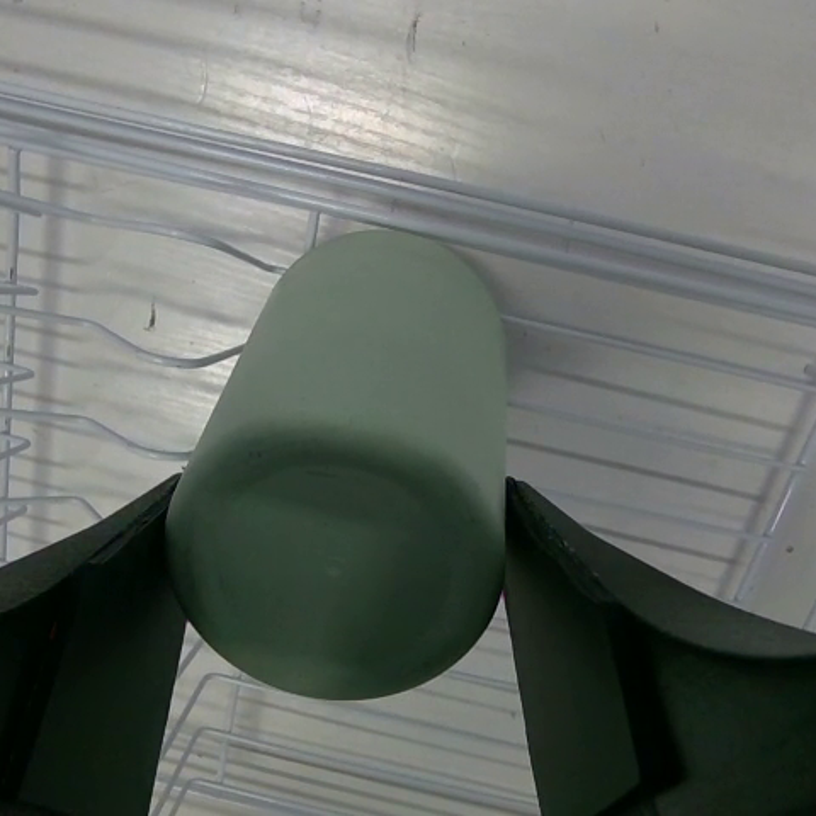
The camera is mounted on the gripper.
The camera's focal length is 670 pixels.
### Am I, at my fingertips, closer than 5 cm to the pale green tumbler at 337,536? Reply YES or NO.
YES

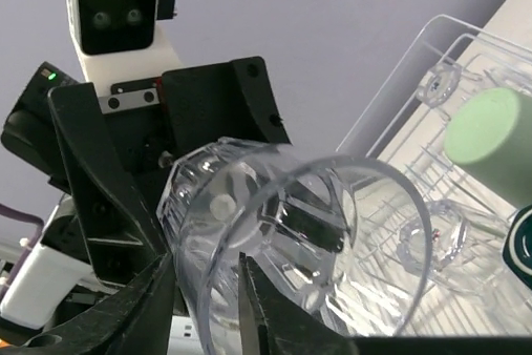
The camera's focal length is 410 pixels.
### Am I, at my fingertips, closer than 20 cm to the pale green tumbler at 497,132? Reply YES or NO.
NO

